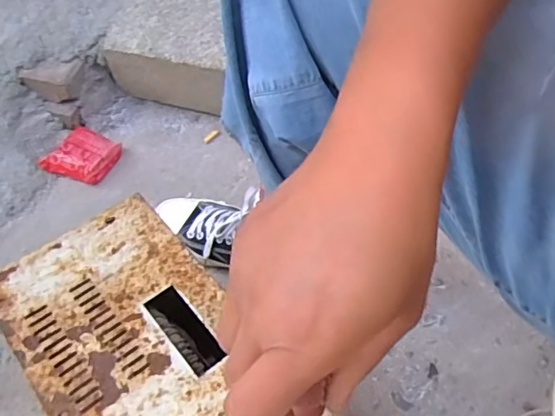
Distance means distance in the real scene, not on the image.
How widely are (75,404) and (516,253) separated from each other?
0.334 m

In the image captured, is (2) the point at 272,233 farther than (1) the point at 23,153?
No

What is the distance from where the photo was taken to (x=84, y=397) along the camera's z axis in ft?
1.269

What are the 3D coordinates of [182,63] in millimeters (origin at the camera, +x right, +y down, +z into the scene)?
(-144, -221, 791)

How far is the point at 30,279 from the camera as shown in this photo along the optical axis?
1.465 feet

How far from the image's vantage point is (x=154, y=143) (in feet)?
2.796

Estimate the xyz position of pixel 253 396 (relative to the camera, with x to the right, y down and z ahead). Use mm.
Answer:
(-9, 71, 196)

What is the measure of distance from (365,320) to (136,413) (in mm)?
258

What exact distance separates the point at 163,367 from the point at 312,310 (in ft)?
0.823

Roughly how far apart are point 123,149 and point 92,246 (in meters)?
0.387

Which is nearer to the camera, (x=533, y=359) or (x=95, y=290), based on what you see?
(x=95, y=290)

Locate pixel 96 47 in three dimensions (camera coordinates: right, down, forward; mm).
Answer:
(-289, -256, 826)

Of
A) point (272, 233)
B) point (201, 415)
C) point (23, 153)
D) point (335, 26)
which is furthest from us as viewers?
point (23, 153)

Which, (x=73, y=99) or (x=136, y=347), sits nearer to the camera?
(x=136, y=347)

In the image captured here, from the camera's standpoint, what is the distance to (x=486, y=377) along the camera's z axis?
63.4cm

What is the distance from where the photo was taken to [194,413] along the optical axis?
15.07 inches

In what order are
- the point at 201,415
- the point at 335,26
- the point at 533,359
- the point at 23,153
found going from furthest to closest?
the point at 23,153, the point at 533,359, the point at 201,415, the point at 335,26

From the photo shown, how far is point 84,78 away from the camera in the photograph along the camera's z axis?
2.727 feet

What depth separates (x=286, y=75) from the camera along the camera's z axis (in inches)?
14.94

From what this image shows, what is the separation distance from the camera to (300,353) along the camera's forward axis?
191 mm

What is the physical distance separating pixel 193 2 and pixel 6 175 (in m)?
0.399

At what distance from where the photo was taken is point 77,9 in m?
0.836

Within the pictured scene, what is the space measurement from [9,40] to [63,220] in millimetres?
291
